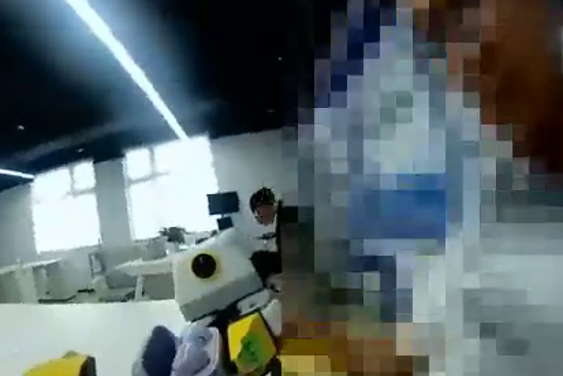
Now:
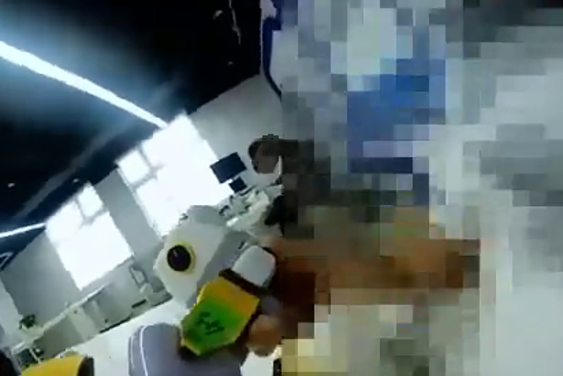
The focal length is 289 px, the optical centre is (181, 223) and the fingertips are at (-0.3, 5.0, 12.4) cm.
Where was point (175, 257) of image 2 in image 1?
[200, 264]
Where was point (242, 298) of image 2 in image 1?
[267, 338]
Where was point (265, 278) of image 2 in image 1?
[280, 329]
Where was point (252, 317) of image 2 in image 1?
[272, 357]
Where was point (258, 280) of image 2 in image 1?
[275, 330]
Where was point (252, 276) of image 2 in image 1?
[271, 324]
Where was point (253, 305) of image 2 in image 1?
[272, 348]
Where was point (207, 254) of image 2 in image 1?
[232, 274]
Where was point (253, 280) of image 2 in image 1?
[271, 327]
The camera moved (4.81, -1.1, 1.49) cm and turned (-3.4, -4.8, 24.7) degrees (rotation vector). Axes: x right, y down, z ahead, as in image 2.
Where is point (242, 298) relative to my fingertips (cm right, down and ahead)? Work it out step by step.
Same point in image 1: (267, 338)
Lens distortion: too large to triangulate
Depth ≈ 13.6 cm
Right of the camera ≈ 3.0 cm
Down from the camera ≈ 3.7 cm
From the fingertips = (right, down, depth) - fingertips = (3.0, 3.7, 13.6) - (-0.3, 5.0, 12.4) = (3.3, -1.3, 1.2) cm
Between the fingers? maybe
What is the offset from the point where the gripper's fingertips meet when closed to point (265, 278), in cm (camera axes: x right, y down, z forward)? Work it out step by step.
Same point in image 1: (280, 329)
Lens distortion: too large to triangulate
Depth ≈ 16.3 cm
Right of the camera ≈ 5.0 cm
Down from the camera ≈ 3.2 cm
From the fingertips = (right, down, depth) - fingertips = (5.0, 3.2, 16.3) - (-0.3, 5.0, 12.4) = (5.3, -1.8, 3.9) cm
Between the fingers? no
